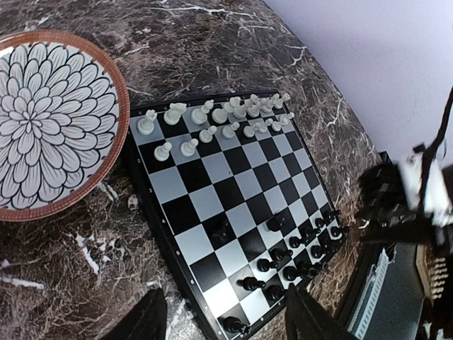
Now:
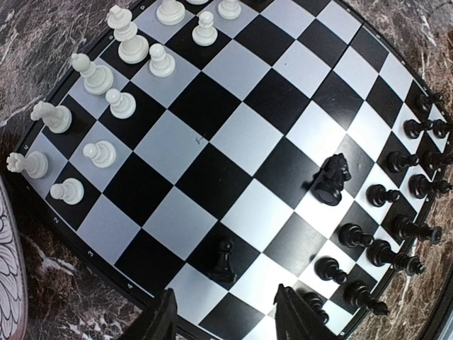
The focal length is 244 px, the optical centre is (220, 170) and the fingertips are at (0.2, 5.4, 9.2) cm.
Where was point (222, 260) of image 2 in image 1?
[222, 229]
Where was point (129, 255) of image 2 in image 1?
[173, 204]
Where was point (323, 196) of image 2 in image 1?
[272, 224]
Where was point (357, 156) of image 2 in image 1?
[289, 219]
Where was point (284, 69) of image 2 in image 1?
[272, 166]
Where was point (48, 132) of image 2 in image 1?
[161, 117]
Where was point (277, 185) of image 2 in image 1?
[253, 210]
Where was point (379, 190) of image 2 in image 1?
[296, 240]
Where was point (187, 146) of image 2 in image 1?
[224, 172]
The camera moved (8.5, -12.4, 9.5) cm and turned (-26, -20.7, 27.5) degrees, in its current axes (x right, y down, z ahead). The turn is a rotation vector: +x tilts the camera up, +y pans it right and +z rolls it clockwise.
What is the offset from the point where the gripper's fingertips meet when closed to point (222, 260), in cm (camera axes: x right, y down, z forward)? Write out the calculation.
In image 1: (222, 229)
Lens distortion: small
With the camera's turn undone = (222, 229) rotated by (26, 20.7, -27.5) degrees = (315, 88)
Parallax in y = 88 - 260 = -172 px
Pixels from centre = 88 - 170 = -82 px
Depth = (focal length · move down - pixels from centre · move ahead) / parallax = (244 · (-12.4) - (-82) · 9.5) / (-172) = (-3025.6 - (-779)) / (-172) = -2246.6 / (-172) = 13.1 cm
Right of the camera ≈ 0.1 cm
Down from the camera ≈ 5.0 cm
From the fingertips = (right, down, depth) - fingertips = (0.1, 5.0, 13.1) - (0.2, 5.4, 9.2) = (-0.1, -0.4, 3.9) cm
Between the fingers? no
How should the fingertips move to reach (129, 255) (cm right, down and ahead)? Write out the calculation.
In image 1: (173, 204)
Lens distortion: noticeable, but triangulation still works here
With the camera's turn undone = (173, 204) rotated by (26, 20.7, -27.5) degrees = (254, 91)
Parallax in y = 91 - 255 = -164 px
Pixels from centre = 91 - 170 = -79 px
Depth = (focal length · move down - pixels from centre · move ahead) / parallax = (244 · (-12.4) - (-79) · 9.5) / (-164) = (-3025.6 - (-750.5)) / (-164) = -2275.1 / (-164) = 13.9 cm
Right of the camera ≈ -5.7 cm
Down from the camera ≈ 5.3 cm
From the fingertips = (right, down, depth) - fingertips = (-5.7, 5.3, 13.9) - (0.2, 5.4, 9.2) = (-5.9, -0.1, 4.7) cm
Between the fingers? no
